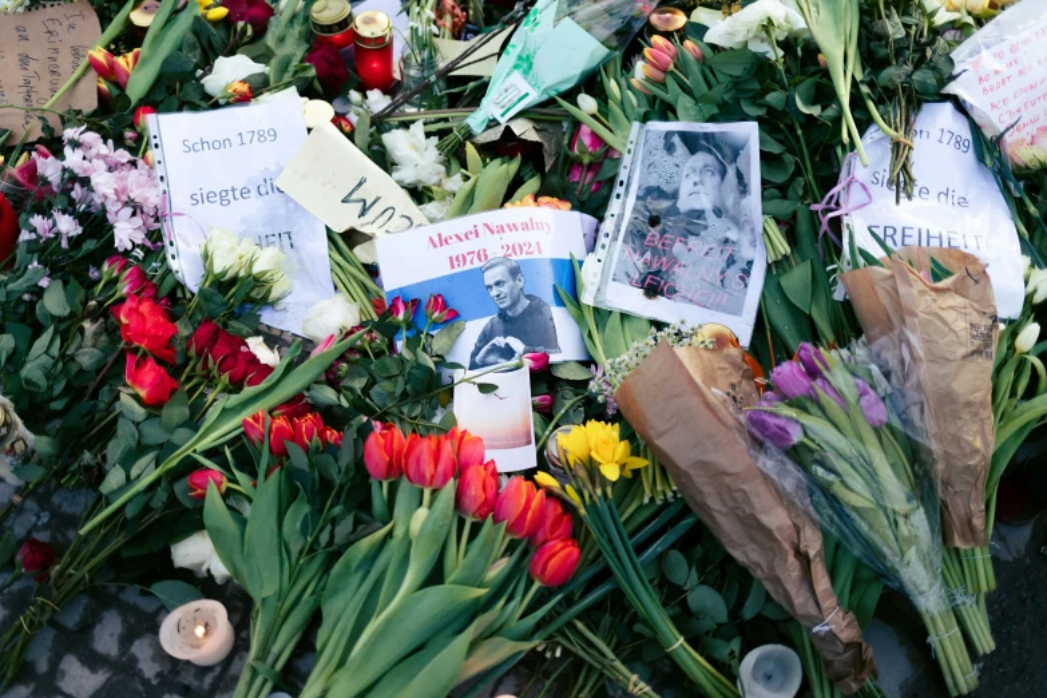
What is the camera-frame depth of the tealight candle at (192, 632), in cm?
118.0
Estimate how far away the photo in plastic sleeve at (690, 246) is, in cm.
148.3
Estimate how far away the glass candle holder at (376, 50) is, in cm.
177.4
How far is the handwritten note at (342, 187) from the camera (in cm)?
158.7
